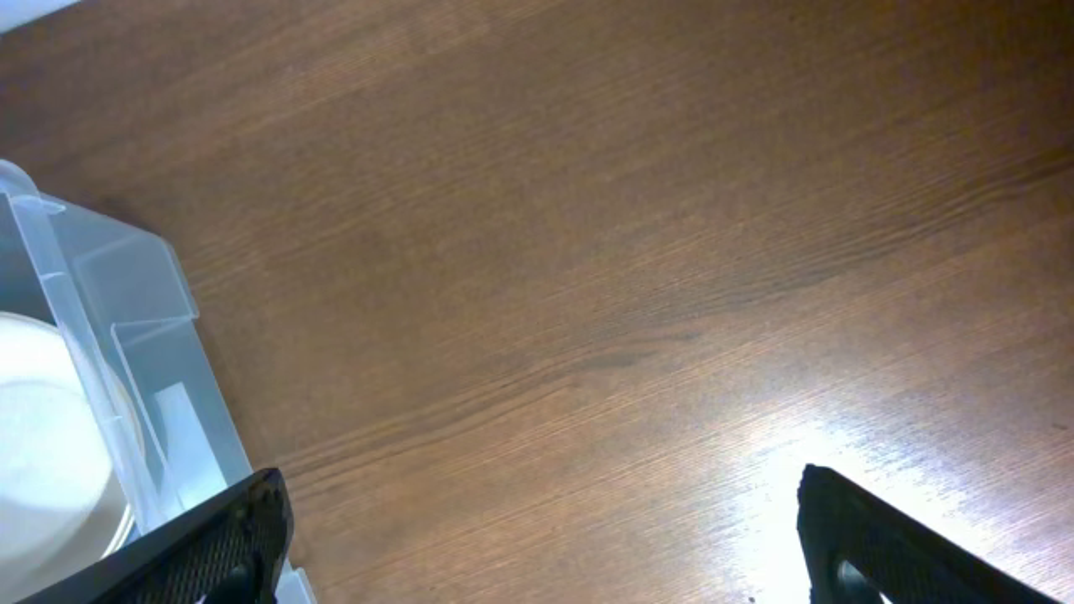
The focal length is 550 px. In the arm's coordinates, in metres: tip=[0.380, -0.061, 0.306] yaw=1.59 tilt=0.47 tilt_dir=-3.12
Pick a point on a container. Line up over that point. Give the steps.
Container: at (91, 274)
Spot straight below the gripper: (533, 365)
Gap right in the picture ≈ -0.251 m
Gap up in the picture ≈ 0.057 m
Picture right, in the arm's axes = (cos(yaw), sin(yaw)) = (cos(1.59), sin(1.59)) = (-0.019, 1.000)
Picture up, in the arm's axes = (-sin(yaw), cos(yaw)) = (-1.000, -0.019)
Move = gap right × picture right + gap up × picture up = -0.251 × (-0.019, 1.000) + 0.057 × (-1.000, -0.019) = (-0.052, -0.252) m
Target = tip + move = (0.380, -0.061) + (-0.052, -0.252) = (0.328, -0.313) m
Length of the move = √((-0.052)² + (-0.252)²) = 0.257 m
Lined up before the move (within 0.02 m)? 0.257 ≥ 0.02, so no
